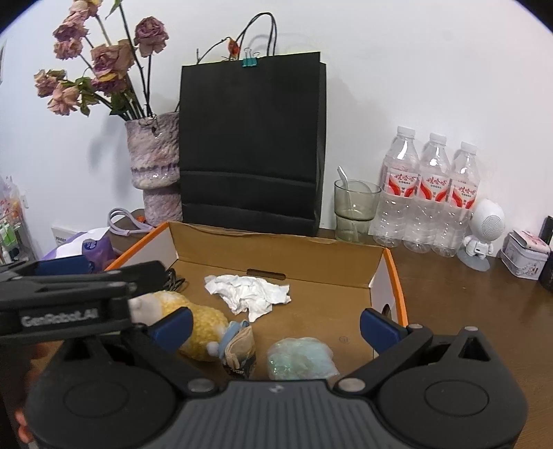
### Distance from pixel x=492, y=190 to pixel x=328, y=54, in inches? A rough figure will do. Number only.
17

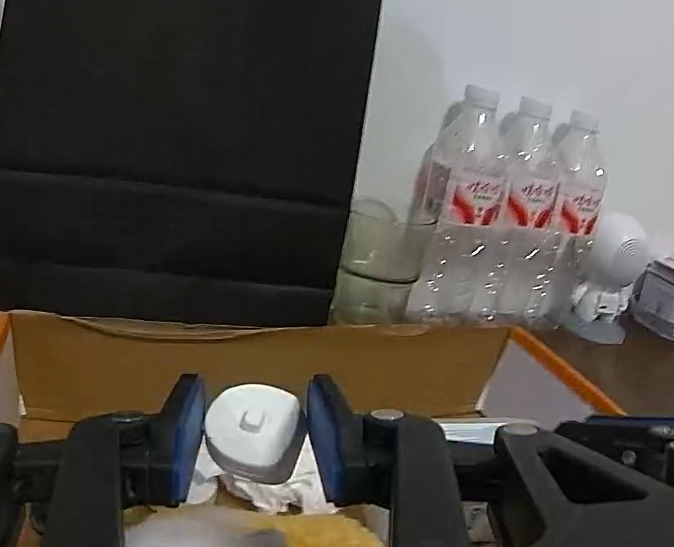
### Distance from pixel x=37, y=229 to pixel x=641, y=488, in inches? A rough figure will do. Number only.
15

